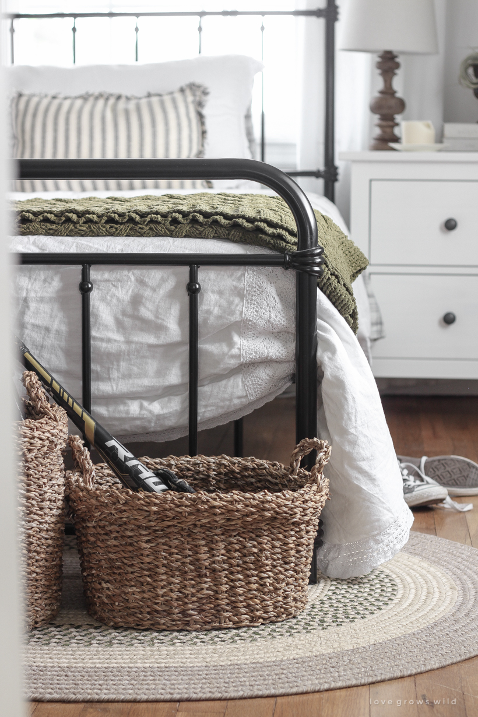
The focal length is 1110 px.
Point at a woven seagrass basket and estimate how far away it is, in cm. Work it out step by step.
Pixel: (197, 541)
Edges: (80, 552), (316, 529)
Span in pixels = √((316 − 80)² + (552 − 529)²) = 237 px
True span ≈ 41.3 cm
Distance = focal length × true span / span in pixels = 1110 × 41.3 / 237 = 193.4 cm
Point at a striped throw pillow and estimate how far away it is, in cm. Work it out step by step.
Pixel: (109, 133)
Edges: (13, 137), (205, 127)
Span in pixels = √((205 − 13)² + (137 − 127)²) = 192 px
True span ≈ 53.5 cm
Distance = focal length × true span / span in pixels = 1110 × 53.5 / 192 = 309.3 cm
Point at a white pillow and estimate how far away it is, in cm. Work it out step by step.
Pixel: (161, 81)
Edges: (6, 68), (249, 102)
Span in pixels = √((249 − 6)² + (102 − 68)²) = 245 px
True span ≈ 71.4 cm
Distance = focal length × true span / span in pixels = 1110 × 71.4 / 245 = 323.5 cm
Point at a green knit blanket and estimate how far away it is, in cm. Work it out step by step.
Pixel: (202, 224)
Edges: (13, 203), (365, 258)
Span in pixels = √((365 − 13)² + (258 − 203)²) = 356 px
True span ≈ 68.5 cm
Distance = focal length × true span / span in pixels = 1110 × 68.5 / 356 = 213.6 cm
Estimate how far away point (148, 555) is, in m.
1.913
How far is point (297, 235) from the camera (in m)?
2.052
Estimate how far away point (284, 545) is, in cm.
194.0
